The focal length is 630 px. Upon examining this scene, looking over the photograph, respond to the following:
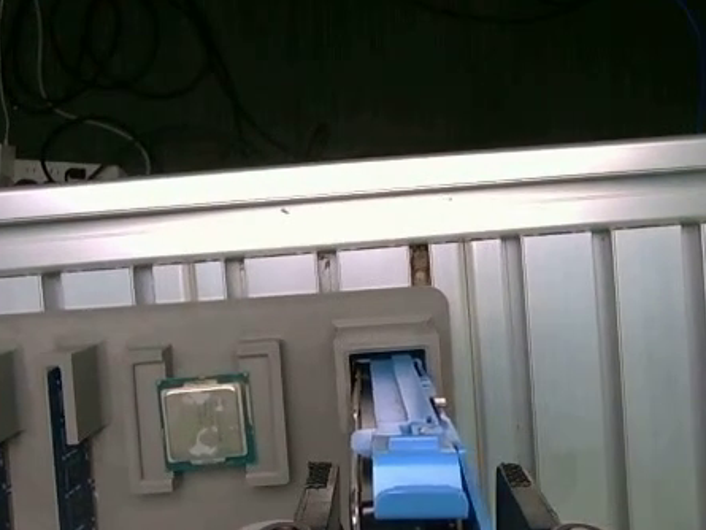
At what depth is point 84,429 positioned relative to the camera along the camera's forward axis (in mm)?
252

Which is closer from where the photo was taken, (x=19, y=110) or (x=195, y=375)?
(x=195, y=375)

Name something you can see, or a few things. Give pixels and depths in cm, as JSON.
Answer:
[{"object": "grey parts tray", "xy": [302, 334], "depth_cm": 26.5}, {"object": "disk", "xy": [399, 397], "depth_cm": 18.0}, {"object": "processor", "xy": [203, 426], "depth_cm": 25.6}]

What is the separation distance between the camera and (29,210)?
275 mm

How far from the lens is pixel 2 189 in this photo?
276 millimetres

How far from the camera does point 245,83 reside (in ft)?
3.616

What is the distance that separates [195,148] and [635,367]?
964 millimetres

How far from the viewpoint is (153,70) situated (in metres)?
1.110

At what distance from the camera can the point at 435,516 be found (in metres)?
0.123

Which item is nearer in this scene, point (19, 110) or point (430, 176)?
point (430, 176)

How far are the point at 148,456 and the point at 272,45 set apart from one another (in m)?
0.957

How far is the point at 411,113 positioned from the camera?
1.093 meters

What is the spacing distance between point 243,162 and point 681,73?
2.603 ft

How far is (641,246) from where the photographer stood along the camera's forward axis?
0.880ft

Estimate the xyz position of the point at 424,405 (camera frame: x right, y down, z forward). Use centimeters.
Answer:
(1.9, 3.8, 16.9)

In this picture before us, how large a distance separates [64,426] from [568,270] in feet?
0.709

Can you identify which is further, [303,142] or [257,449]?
[303,142]

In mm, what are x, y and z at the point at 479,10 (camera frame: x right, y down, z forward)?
(223, -448, 1079)
